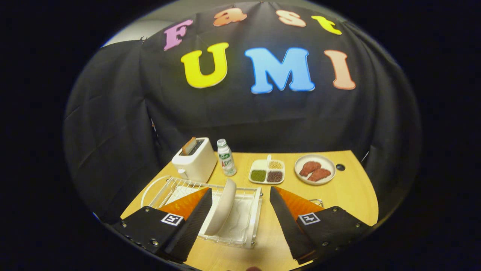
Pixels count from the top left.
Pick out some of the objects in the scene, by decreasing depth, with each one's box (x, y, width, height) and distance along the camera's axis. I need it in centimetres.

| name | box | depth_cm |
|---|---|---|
| white divided plate | [248, 154, 37, 30] | 58.5 |
| yellow letter | [181, 43, 47, 45] | 58.1 |
| brown meat piece | [299, 161, 22, 16] | 49.8 |
| white divided plate | [294, 154, 42, 31] | 49.6 |
| white plastic bottle | [217, 139, 19, 37] | 48.6 |
| bread slice | [182, 137, 15, 18] | 48.1 |
| blue letter | [245, 48, 70, 46] | 46.5 |
| white toaster | [172, 137, 46, 46] | 46.0 |
| brown meat piece | [308, 168, 23, 13] | 44.2 |
| white wire rack | [148, 177, 114, 71] | 27.9 |

